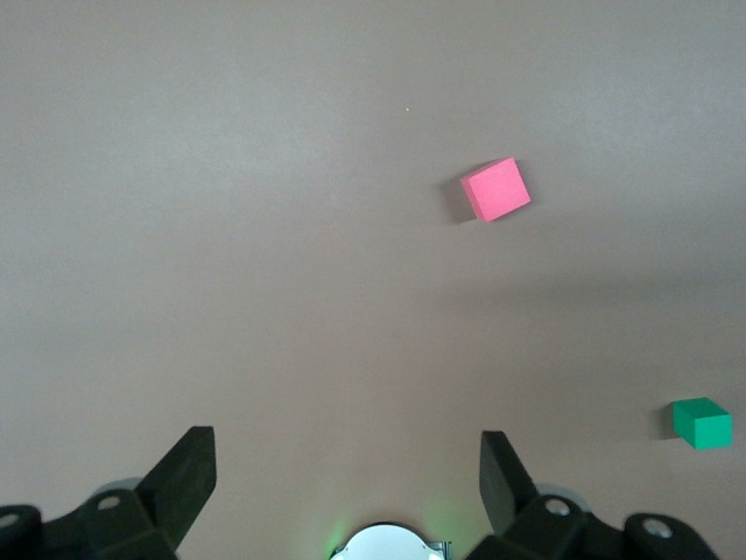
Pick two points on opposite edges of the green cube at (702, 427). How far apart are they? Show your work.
Actual span ≈ 7.1 cm
Endpoints: (702, 398), (702, 448)
Apparent span = 448 - 398 = 50 px
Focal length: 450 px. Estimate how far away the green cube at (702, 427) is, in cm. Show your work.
Depth = focal length × actual span / apparent span = 450 × 7.1 / 50 = 63.9 cm
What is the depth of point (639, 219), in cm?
60.6
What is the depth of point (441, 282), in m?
0.635
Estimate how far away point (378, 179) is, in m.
0.605
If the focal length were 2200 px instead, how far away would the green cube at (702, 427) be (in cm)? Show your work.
Depth = focal length × actual span / apparent span = 2200 × 7.1 / 50 = 312.4 cm
